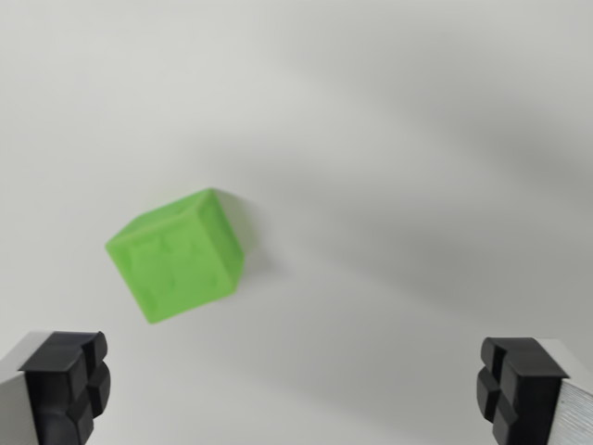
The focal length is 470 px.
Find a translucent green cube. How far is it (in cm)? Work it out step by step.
Location: (178, 255)
Edge pixels: (125, 281), (232, 233)
Size in the image = √((232 − 125)² + (281 − 233)²) = 117 px
Actual size ≈ 6.9 cm
Depth = focal length × actual size ÷ size in the image = 470 × 6.9 ÷ 117 = 27.7 cm
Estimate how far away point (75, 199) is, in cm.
30.0
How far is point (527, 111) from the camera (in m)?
0.29
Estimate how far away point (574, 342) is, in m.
0.33
